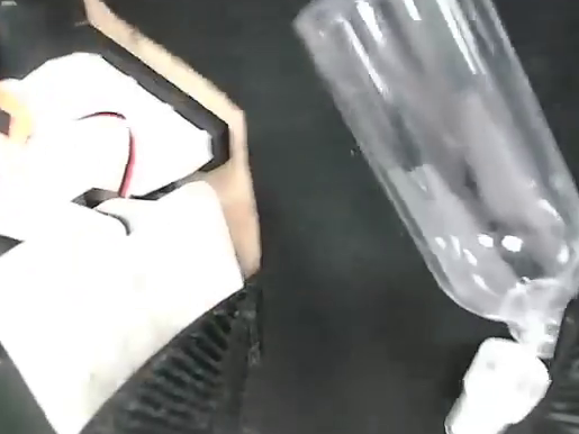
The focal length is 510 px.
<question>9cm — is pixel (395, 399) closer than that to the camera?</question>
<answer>no</answer>
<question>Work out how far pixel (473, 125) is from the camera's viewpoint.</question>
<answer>14.5cm</answer>
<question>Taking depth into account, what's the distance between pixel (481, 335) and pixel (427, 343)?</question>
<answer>2.1cm</answer>
